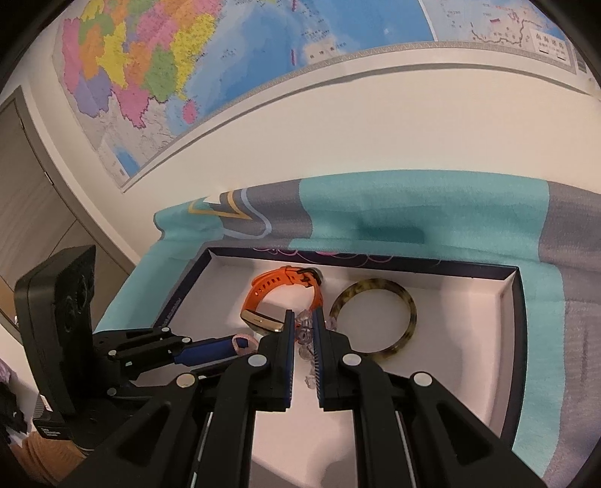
Question: Depth order question: does the point at (223,144) come after the point at (309,143) going away from the camera? Yes or no?
Answer: Yes

Question: camera to the point at (474,226) distance pls
[cm]
Answer: 16.1 cm

Question: Checking: how far is the point at (478,265) from the point at (474,226), in cm?
Answer: 7.3 cm

Question: Estimate the distance that separates the point at (422,330) and the point at (309,143). [cm]
Answer: 19.3 cm

Question: is the point at (226,385) behind the point at (478,265) depth-wise
Yes or no?
Answer: No

Question: Work out how far the point at (353,384) is from the camera's viewpoint. [cm]
Answer: 7.0 cm

Question: Estimate how far from the lens the point at (422,330) is. [cm]
Answer: 13.1 cm

